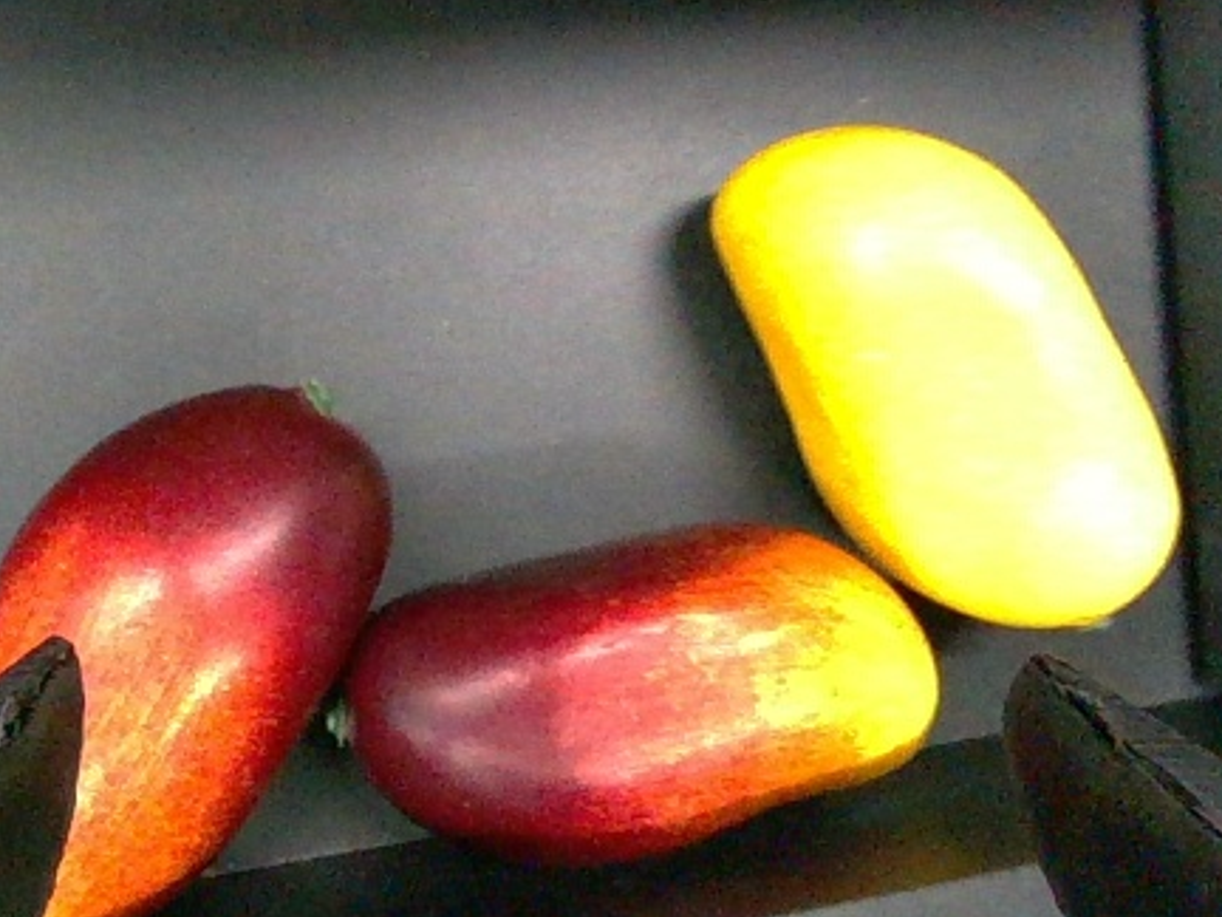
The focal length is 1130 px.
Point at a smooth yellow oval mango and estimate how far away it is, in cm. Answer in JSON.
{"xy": [946, 380], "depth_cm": 22.0}
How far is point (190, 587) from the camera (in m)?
0.193
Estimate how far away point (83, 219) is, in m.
0.244
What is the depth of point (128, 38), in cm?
24.8
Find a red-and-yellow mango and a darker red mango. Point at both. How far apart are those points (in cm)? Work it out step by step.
Red-and-yellow mango: pixel (635, 691), depth: about 20.6 cm
Darker red mango: pixel (182, 652), depth: about 19.0 cm
Gap in the image plane: about 8.0 cm
Depth gap = 20.6 - 19.0 = 1.6 cm
Distance = sqrt(gap in the image plane^2 + depth gap^2) = sqrt(8.0^2 + 1.6^2) = 8.2 cm
